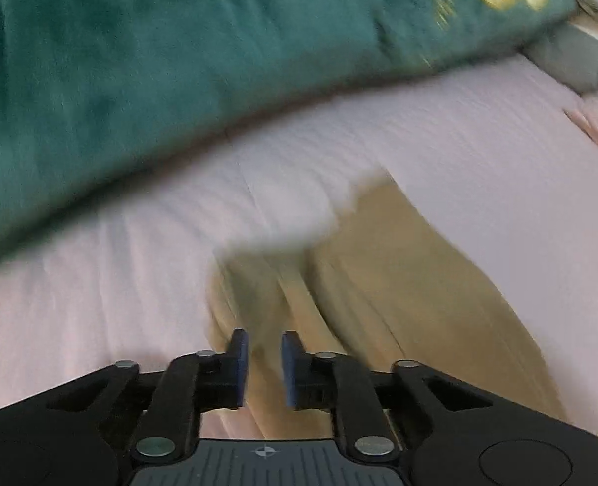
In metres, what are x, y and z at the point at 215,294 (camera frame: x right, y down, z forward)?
(-0.056, 0.035, 0.243)

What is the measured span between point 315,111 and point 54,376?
0.338 meters

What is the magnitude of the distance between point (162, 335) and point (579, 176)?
0.521 metres

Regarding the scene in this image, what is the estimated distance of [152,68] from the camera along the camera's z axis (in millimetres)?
223

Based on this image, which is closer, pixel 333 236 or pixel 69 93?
pixel 69 93

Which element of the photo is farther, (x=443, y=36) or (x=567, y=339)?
(x=443, y=36)

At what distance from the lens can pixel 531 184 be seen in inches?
14.18

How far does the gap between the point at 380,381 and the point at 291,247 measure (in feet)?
0.613

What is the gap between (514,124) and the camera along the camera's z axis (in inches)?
16.73

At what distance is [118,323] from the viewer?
0.224 metres

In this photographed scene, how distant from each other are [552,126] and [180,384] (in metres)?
0.592

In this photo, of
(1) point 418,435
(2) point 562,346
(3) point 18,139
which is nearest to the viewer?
(1) point 418,435

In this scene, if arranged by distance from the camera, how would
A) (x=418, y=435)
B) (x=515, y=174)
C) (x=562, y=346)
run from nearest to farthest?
(x=418, y=435), (x=562, y=346), (x=515, y=174)

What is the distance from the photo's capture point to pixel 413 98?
41.4 centimetres

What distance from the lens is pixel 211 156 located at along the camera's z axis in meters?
0.319

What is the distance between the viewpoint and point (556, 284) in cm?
28.5

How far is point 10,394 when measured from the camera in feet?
0.587

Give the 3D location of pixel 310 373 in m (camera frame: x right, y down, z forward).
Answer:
(0.004, 0.036, 0.099)

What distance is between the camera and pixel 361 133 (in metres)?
0.361

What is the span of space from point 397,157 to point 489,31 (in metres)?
0.295

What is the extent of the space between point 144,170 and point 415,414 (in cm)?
29.4

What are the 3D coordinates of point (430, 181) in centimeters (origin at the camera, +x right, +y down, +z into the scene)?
(12.6, -5.8, 33.5)
